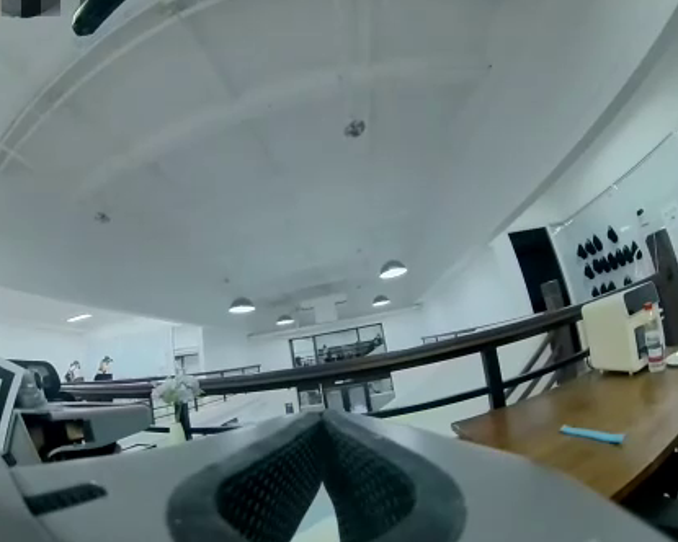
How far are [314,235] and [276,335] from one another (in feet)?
12.589

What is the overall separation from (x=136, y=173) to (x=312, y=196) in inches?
95.78

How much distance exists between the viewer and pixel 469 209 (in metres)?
3.193

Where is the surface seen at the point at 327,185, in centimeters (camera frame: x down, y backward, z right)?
(-126.8, -356.5, -16.0)

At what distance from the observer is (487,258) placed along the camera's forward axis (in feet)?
11.813

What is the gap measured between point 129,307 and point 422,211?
5.767 meters

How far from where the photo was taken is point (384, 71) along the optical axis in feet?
6.873

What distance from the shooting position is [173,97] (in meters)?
1.818

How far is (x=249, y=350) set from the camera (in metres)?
6.853

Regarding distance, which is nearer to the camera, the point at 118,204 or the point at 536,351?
the point at 536,351

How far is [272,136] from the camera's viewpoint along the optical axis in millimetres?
2585

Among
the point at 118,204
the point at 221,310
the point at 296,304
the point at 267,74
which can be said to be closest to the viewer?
the point at 267,74

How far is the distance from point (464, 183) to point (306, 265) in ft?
11.859

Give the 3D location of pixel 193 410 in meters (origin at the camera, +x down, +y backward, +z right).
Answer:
(2.845, -4.102, -2.987)

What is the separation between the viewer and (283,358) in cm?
679.3

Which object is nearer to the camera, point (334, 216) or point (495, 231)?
point (495, 231)

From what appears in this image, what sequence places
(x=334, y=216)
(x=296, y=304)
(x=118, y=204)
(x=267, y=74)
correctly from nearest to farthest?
1. (x=267, y=74)
2. (x=118, y=204)
3. (x=334, y=216)
4. (x=296, y=304)

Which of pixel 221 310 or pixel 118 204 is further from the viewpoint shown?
pixel 221 310

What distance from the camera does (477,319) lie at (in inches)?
161.84

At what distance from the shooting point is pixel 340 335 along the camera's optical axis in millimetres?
6776

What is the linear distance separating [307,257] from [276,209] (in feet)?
5.554

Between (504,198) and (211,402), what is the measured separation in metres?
6.643

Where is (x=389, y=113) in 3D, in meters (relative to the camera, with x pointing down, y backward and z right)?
(-1.810, -2.595, 0.591)
